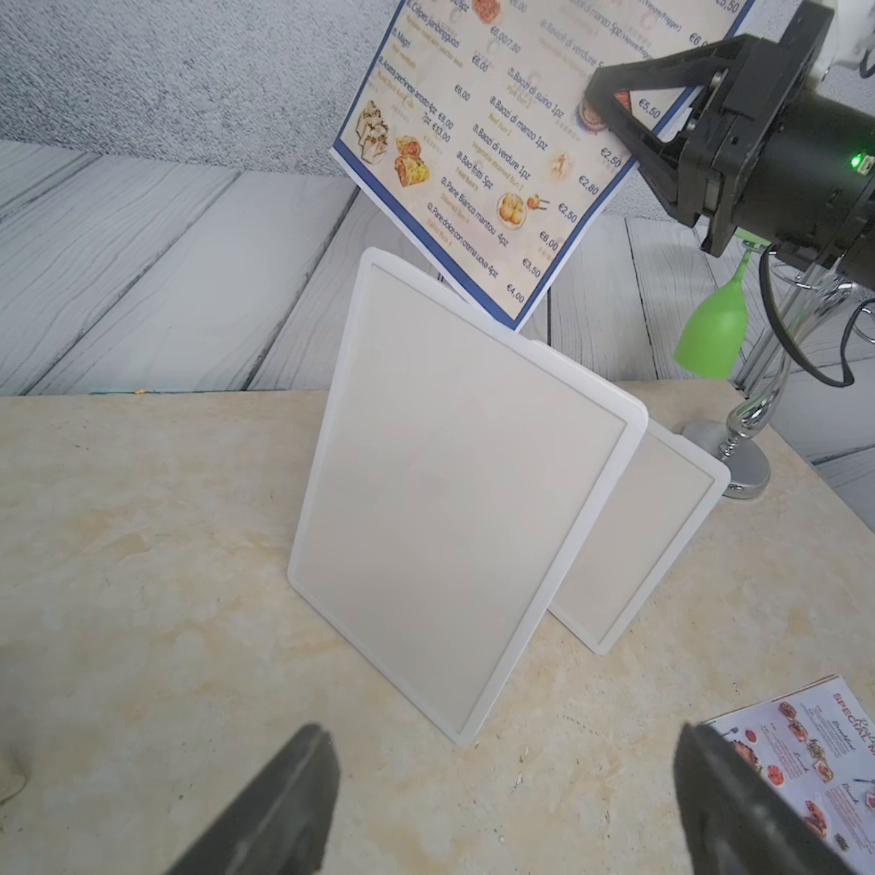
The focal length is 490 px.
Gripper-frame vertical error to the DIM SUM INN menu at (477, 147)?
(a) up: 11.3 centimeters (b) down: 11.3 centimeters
a
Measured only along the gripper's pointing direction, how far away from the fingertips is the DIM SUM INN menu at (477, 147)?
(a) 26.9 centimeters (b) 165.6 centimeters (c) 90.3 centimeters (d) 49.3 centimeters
a
